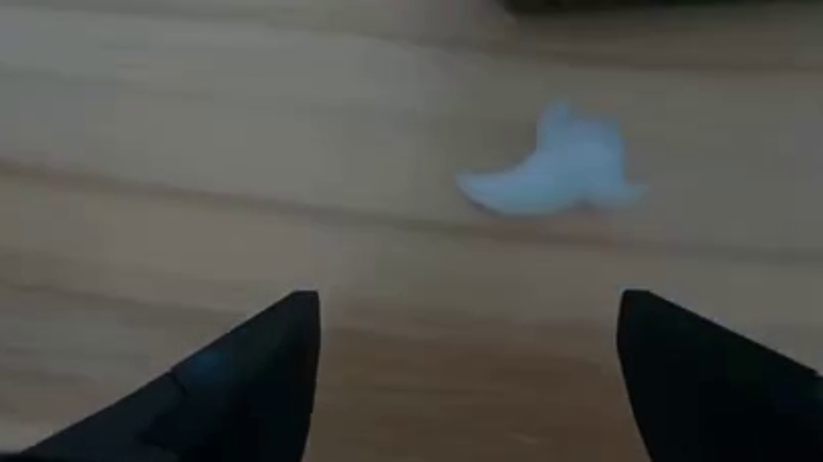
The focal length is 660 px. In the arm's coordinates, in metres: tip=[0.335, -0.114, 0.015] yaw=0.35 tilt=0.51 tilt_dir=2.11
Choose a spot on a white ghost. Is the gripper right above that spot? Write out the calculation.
White ghost: at (565, 176)
Spot straight below the gripper: (475, 305)
Gap right in the image ≈ 0.019 m
Gap up in the image ≈ 0.027 m
Image right, in the arm's axes = (cos(yaw), sin(yaw)) = (cos(0.35), sin(0.35)) = (0.939, 0.343)
Image up, in the arm's axes = (-sin(yaw), cos(yaw)) = (-0.343, 0.939)
Move = gap right · image right + gap up · image up = 0.019 · (0.939, 0.343) + 0.027 · (-0.343, 0.939) = (0.009, 0.032) m
Target = tip + move = (0.335, -0.114) + (0.009, 0.032) = (0.344, -0.082) m
Length of the move = √(0.009² + 0.032²) = 0.033 m
Lined up (within 0.02 m)? 0.033 ≥ 0.02, so no
